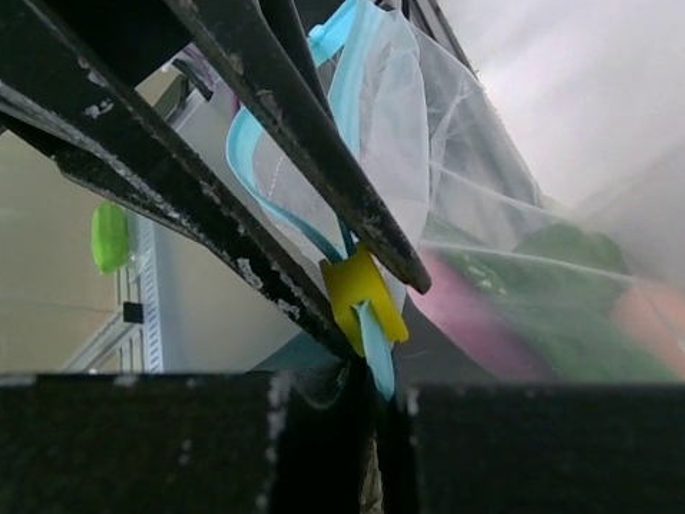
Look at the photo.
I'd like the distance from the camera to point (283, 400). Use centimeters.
Estimated at 3.7 centimeters.
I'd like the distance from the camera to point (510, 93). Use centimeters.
Estimated at 40.0 centimeters.
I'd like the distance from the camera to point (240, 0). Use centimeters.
Estimated at 8.3 centimeters.
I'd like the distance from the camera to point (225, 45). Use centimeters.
Estimated at 8.4 centimeters.
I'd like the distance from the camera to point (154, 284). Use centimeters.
Estimated at 74.2 centimeters.
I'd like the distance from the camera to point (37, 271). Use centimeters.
Estimated at 137.5 centimeters.
